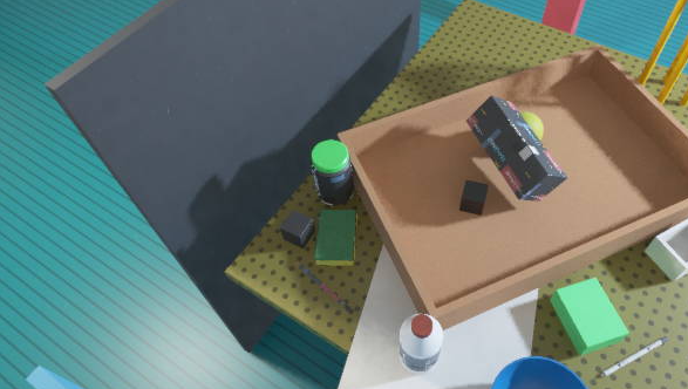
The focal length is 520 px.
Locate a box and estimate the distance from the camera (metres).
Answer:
(588, 316), 0.789 metres

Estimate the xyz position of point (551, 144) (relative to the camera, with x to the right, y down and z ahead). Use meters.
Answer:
(0.420, -0.100, 1.028)

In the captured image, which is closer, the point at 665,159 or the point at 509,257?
the point at 509,257

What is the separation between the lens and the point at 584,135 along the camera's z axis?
1034 millimetres

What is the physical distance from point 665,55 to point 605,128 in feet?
4.509

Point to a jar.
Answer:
[332, 172]

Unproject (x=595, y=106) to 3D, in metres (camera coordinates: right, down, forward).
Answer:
(0.538, -0.188, 1.075)

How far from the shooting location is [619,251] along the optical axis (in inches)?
34.85

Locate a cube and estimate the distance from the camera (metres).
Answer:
[474, 197], 0.924 metres

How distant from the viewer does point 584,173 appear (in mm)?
981

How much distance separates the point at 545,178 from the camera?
33.64 inches

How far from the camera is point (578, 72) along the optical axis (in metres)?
1.106

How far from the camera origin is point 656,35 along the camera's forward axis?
214.1cm

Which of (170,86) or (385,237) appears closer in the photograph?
(170,86)

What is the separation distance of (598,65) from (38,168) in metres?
1.902

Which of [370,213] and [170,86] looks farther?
[370,213]

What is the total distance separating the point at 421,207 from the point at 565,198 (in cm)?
27.1

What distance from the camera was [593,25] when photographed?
2.210 meters

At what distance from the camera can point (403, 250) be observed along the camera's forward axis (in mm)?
844

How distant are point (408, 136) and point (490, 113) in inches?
7.36
